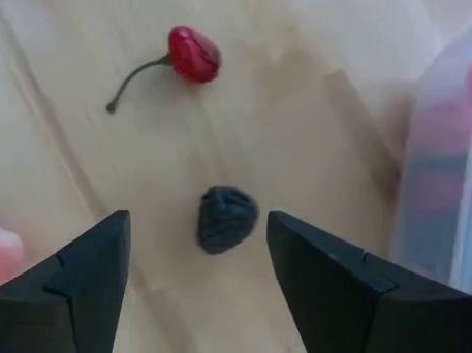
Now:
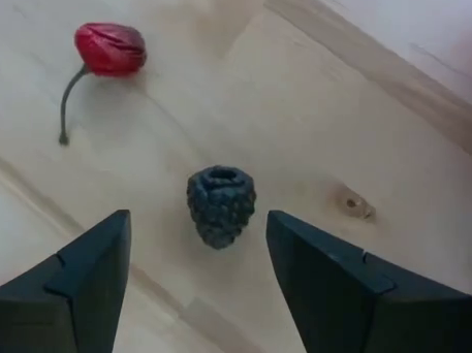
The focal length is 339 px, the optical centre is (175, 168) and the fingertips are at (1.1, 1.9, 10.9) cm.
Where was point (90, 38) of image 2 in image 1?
[185, 40]
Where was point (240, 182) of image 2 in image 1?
[252, 207]
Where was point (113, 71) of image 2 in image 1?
[189, 75]
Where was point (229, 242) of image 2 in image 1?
[221, 251]
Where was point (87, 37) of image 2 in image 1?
[183, 38]
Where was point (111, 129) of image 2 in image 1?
[157, 119]
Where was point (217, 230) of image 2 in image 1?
[218, 238]
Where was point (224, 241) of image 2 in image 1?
[219, 249]
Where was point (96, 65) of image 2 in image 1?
[179, 63]
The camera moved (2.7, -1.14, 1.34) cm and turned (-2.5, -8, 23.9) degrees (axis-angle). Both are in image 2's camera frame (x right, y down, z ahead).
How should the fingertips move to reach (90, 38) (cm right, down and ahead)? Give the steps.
Same point in image 1: (185, 40)
Lens distortion: small
Without the rotation = (185, 40) rotated by (2.5, 8, -23.9) degrees = (175, 20)
Disparity in x = 175 - 90 = 85 px
Pixels from centre = 175 - 175 = 0 px
Depth = (focal length · move right - pixels from centre · move ahead) / disparity = (339 · 2.7 - 0 · 1.34) / 85 = (915.3 - 0) / 85 = 915.3 / 85 = 10.8 cm
Right of the camera = (x - centre x) · depth / focal length = (90 - 175) · 10.8 / 339 = -2.7 cm
Down from the camera = (y - centre y) · depth / focal length = (38 - 168) · 10.8 / 339 = -4.1 cm
Offset = (right, down, depth) - fingertips = (-2.7, -4.1, 10.8) - (1.1, 1.9, 10.9) = (-3.8, -6.0, -0.1) cm
Is that point where the fingertips would close? no
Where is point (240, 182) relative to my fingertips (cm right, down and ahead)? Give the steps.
Same point in image 1: (252, 207)
Lens distortion: small
Without the rotation = (252, 207) rotated by (2.5, 8, -23.9) degrees = (309, 148)
Disparity in x = 309 - 240 = 69 px
Pixels from centre = 309 - 175 = 134 px
Depth = (focal length · move right - pixels from centre · move ahead) / disparity = (339 · 2.7 - 134 · 1.34) / 69 = (915.3 - 179.56) / 69 = 735.74 / 69 = 10.7 cm
Right of the camera = (x - centre x) · depth / focal length = (240 - 175) · 10.7 / 339 = 2.1 cm
Down from the camera = (y - centre y) · depth / focal length = (182 - 168) · 10.7 / 339 = 0.4 cm
Offset = (right, down, depth) - fingertips = (2.1, 0.4, 10.7) - (1.1, 1.9, 10.9) = (1.0, -1.5, -0.2) cm
Is that point where the fingertips would close? maybe
